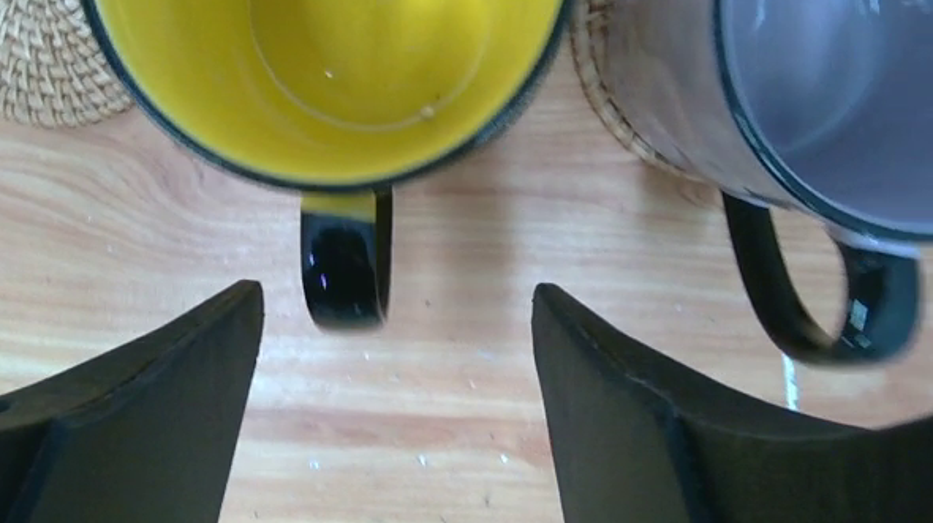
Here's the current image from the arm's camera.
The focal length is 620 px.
**Question:** distance gripper fingertips→the tan woven coaster at 7,33?
[A] 31.1 cm
[B] 15.5 cm
**Answer:** [B]

**Question:** how far left or right do the fingers have to go to be in line with the yellow mug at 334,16
**Answer:** left 1.9 cm

**Question:** how far till the fingertips are even with the yellow mug
[A] 3.8 cm
[B] 7.9 cm
[C] 1.8 cm
**Answer:** [B]

